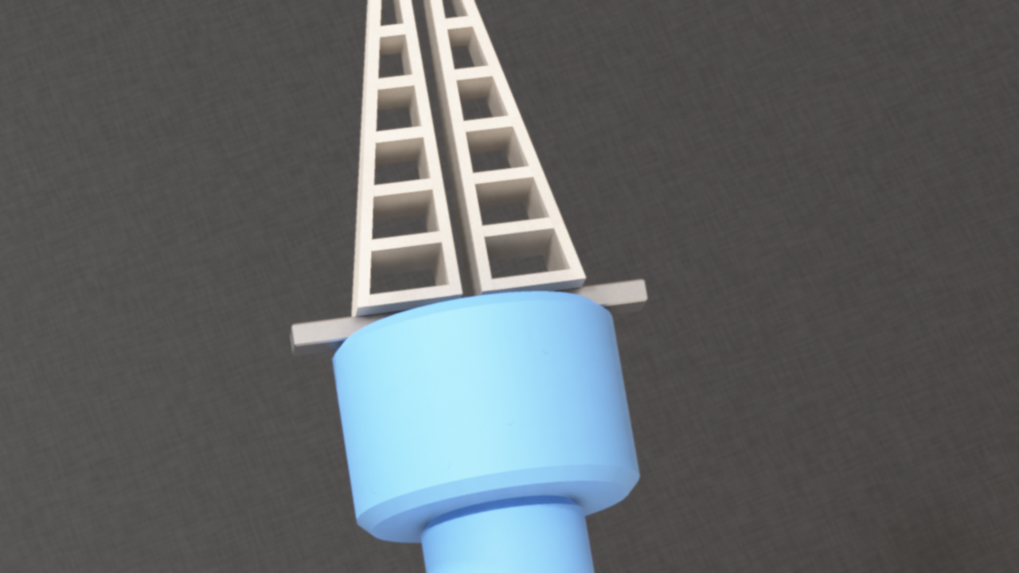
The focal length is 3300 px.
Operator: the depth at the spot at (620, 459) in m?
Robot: 0.85 m
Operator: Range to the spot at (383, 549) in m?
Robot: 1.75 m
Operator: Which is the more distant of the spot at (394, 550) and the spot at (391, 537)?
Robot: The spot at (394, 550)
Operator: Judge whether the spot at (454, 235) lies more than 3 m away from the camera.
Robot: No
